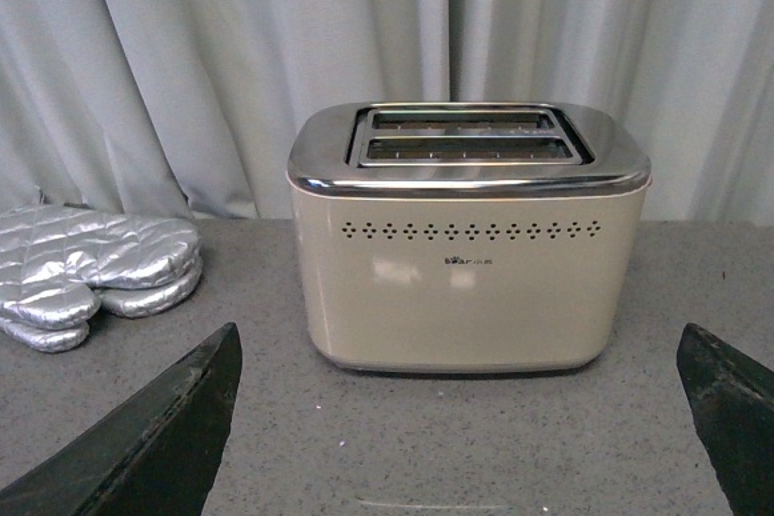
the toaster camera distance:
34.2 centimetres
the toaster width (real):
22.9 centimetres
